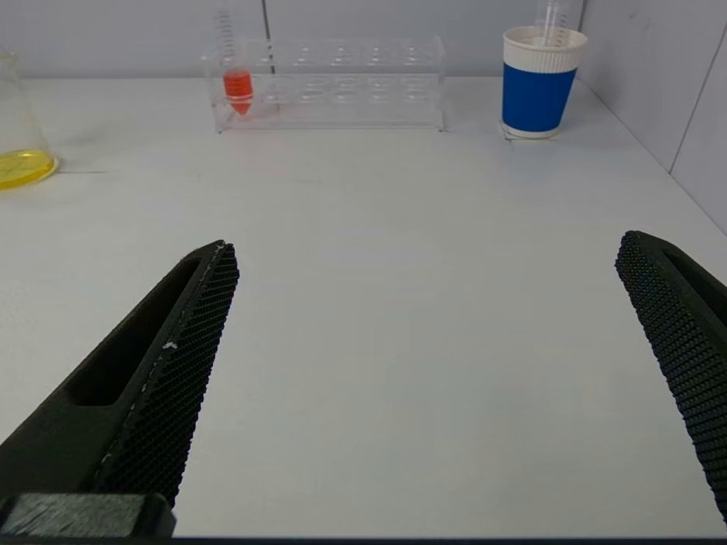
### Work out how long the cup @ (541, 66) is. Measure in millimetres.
~89 millimetres

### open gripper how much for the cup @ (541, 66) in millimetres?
~63 millimetres

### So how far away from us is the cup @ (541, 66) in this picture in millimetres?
~453 millimetres

